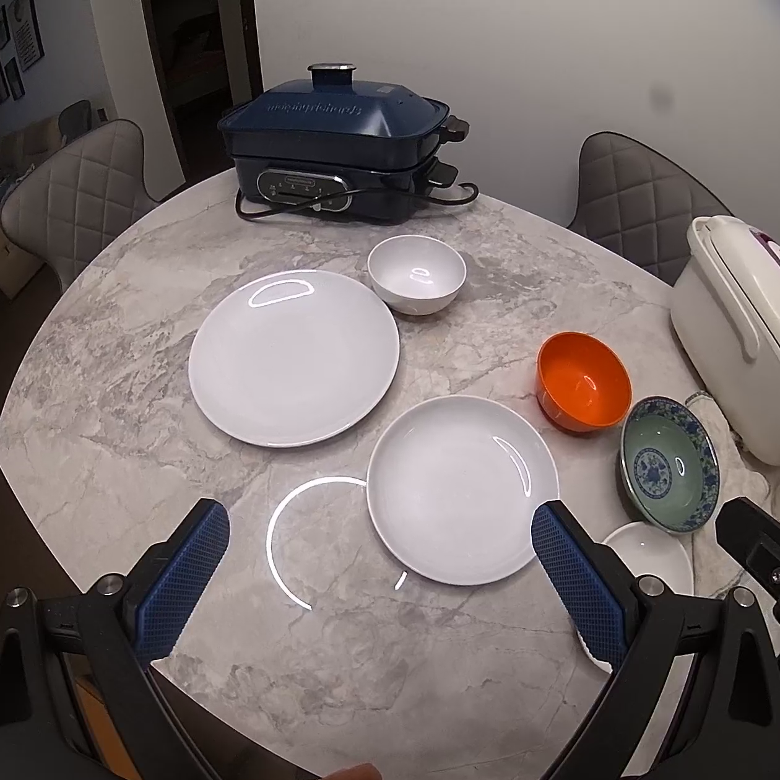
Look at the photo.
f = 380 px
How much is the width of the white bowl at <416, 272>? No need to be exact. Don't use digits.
eleven centimetres
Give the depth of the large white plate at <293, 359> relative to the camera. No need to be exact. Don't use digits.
forty centimetres
